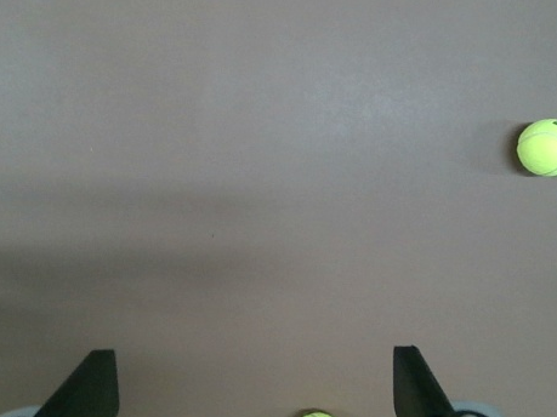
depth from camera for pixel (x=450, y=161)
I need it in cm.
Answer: 56.5 cm
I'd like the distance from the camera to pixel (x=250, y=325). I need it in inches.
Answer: 23.8 in
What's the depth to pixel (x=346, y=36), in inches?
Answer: 21.4 in
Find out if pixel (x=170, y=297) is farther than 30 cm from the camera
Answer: Yep
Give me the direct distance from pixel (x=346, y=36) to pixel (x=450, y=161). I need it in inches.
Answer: 7.7 in
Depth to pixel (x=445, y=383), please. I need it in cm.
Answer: 61.2 cm
